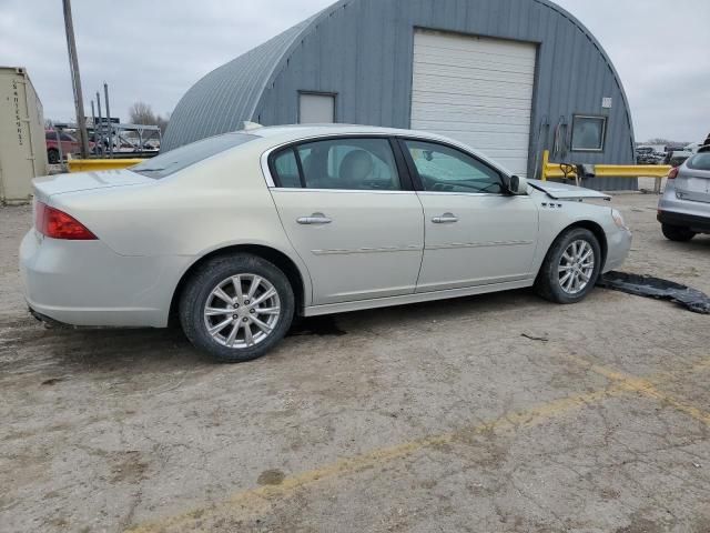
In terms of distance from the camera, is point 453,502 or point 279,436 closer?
point 453,502

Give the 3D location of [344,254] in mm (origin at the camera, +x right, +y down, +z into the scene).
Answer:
(-74, -82, 4141)

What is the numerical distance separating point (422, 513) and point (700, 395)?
217cm

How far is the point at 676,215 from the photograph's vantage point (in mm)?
8398

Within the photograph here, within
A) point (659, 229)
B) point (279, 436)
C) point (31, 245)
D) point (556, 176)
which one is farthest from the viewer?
point (556, 176)

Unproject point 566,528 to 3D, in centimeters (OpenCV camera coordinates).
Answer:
(85, 105, 236)

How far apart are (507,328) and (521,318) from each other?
1.10ft

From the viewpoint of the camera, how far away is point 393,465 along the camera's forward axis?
9.05 feet

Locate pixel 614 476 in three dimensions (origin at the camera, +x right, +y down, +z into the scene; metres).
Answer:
(1.19, 0.97, 2.71)

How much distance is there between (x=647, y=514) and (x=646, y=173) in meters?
16.8

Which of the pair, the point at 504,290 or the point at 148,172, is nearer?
the point at 148,172

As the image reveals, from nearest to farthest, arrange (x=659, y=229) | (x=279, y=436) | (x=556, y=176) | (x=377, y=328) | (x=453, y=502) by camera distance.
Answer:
(x=453, y=502) → (x=279, y=436) → (x=377, y=328) → (x=659, y=229) → (x=556, y=176)

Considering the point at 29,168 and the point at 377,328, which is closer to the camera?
the point at 377,328

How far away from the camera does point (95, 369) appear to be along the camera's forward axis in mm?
3799

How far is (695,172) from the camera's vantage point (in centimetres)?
813

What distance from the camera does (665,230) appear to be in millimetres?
9133

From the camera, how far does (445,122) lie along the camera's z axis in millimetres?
14641

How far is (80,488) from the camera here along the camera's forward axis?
2539mm

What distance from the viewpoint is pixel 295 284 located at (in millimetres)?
4133

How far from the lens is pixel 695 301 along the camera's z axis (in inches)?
214

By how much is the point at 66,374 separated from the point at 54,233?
0.92m

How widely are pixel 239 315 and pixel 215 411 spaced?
755mm

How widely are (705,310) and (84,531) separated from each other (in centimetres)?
519
